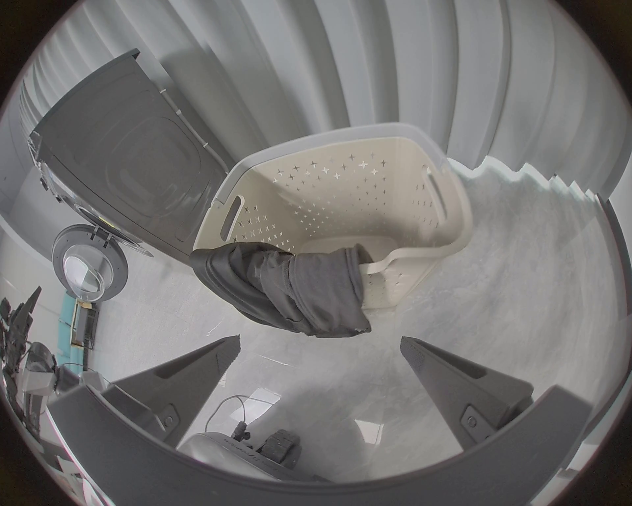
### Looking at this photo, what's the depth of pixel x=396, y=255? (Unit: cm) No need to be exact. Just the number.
15

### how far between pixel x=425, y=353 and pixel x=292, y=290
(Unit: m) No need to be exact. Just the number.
0.15

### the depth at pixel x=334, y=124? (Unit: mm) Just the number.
535

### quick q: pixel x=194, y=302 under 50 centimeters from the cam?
no

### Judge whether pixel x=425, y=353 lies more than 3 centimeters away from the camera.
yes

